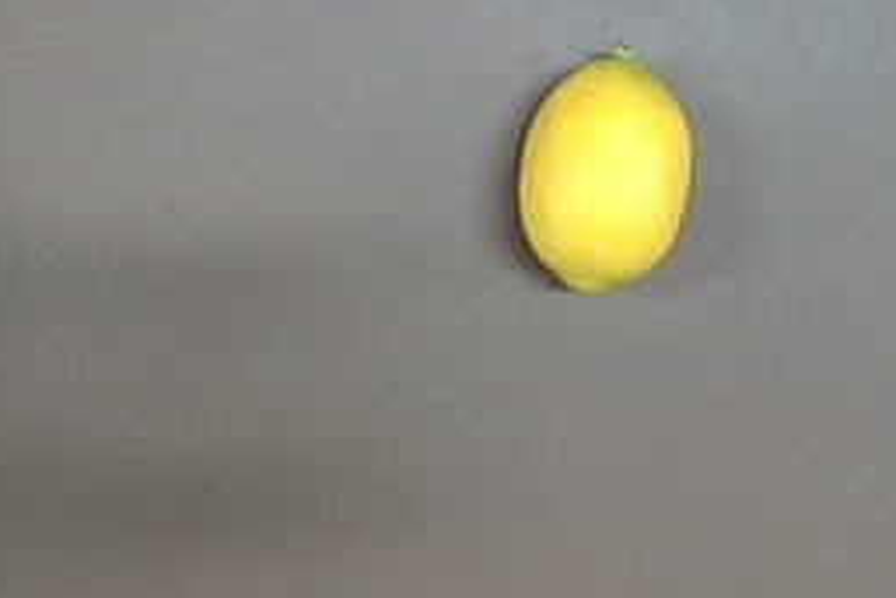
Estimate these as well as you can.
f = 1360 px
Question: Find the true width of the lemon.
Answer: Around 2.9 inches.

Question: Estimate the camera's range to the lemon.
Answer: Around 19.2 inches.

